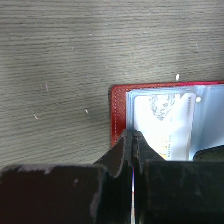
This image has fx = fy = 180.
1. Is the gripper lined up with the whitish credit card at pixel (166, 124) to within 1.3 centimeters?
no
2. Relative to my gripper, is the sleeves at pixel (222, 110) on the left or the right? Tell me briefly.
The sleeves at pixel (222, 110)? right.
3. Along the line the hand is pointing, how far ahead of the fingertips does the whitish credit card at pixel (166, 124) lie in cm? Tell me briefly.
That'd be 1.4 centimeters.
